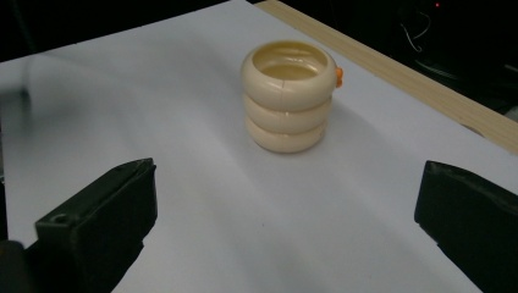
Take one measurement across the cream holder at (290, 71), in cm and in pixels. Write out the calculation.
True span: about 12.7 cm
Opposite edges: (291, 40), (291, 151)
Span in the image = 151 - 40 = 111 px
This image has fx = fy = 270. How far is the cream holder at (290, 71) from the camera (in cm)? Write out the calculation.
Distance = focal length * true span / span in the image = 270 * 12.7 / 111 = 30.9 cm
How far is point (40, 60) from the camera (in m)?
0.474
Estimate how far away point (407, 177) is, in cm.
29.3
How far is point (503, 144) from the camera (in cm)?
34.7
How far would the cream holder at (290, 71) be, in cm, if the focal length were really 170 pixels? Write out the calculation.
Distance = focal length * true span / span in the image = 170 * 12.7 / 111 = 19.5 cm
